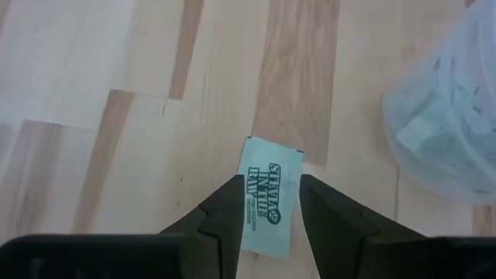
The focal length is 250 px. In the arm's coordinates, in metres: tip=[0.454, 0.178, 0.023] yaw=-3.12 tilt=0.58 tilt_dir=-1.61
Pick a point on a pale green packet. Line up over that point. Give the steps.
Pale green packet: at (271, 162)
Where the gripper would land: (266, 185)
Error right in the picture ≈ 0.003 m
Error up in the picture ≈ 0.013 m
Picture right, in the arm's axes = (cos(yaw), sin(yaw)) = (cos(-3.12), sin(-3.12)) = (-1.000, -0.022)
Picture up, in the arm's axes = (-sin(yaw), cos(yaw)) = (0.022, -1.000)
Move = error right · picture right + error up · picture up = 0.003 · (-1.000, -0.022) + 0.013 · (0.022, -1.000) = (-0.003, -0.013) m
Goal = tip + move = (0.454, 0.178) + (-0.003, -0.013) = (0.451, 0.165) m
Length of the move = √((-0.003)² + (-0.013)²) = 0.013 m
Lined up before moving (within 0.02 m)? 0.013 < 0.02, so yes
